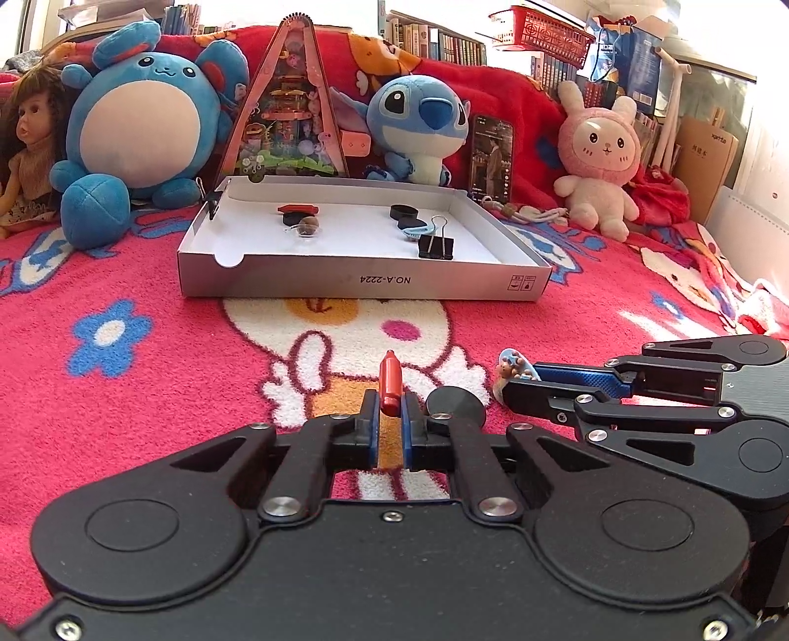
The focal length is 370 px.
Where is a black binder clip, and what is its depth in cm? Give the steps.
Pixel: (428, 248)
Endpoints: (420, 236), (451, 238)
Apparent size = √((451 − 420)² + (238 − 236)²) = 31 px
Physical size ≈ 3.1 cm
Distance = focal length × physical size ÷ apparent size = 370 × 3.1 ÷ 31 = 37.0 cm
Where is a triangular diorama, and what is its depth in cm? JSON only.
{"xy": [286, 132], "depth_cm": 41.4}
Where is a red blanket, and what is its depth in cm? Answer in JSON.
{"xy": [357, 63], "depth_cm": 46.7}
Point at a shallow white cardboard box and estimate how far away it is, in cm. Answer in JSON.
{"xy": [340, 259], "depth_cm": 24.6}
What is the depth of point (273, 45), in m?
0.332
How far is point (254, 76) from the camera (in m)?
0.346
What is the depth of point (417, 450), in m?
0.099
